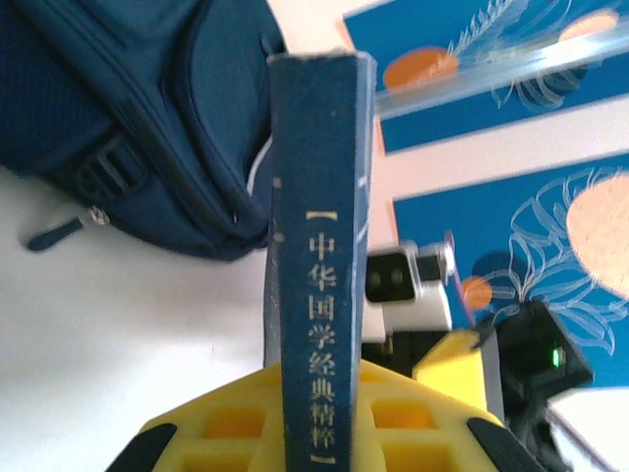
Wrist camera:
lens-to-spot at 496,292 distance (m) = 0.753
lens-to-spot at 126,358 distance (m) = 0.272
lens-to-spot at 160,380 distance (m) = 0.297
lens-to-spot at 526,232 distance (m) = 0.762
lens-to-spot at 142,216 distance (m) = 0.248
